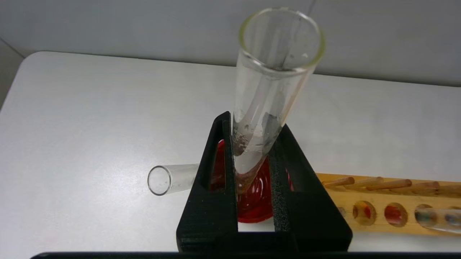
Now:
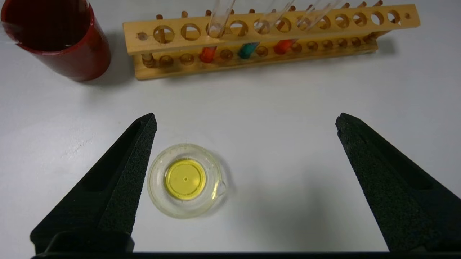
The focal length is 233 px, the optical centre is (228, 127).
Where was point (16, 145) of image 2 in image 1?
out of view
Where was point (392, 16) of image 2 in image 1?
out of view
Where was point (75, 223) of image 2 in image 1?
on the gripper
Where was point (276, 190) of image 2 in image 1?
out of view
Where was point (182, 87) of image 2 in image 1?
hidden
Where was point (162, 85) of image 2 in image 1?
hidden
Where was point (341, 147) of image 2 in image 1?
out of view
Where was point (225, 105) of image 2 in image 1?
out of view
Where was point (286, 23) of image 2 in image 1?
out of view
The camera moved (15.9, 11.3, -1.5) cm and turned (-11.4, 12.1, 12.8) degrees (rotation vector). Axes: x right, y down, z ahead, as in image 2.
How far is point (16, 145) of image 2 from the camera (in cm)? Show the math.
In image 1: out of view, so can't triangulate
Depth ≈ 28.9 cm
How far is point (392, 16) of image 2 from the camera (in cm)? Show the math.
In image 1: out of view, so can't triangulate
Depth ≈ 36.2 cm
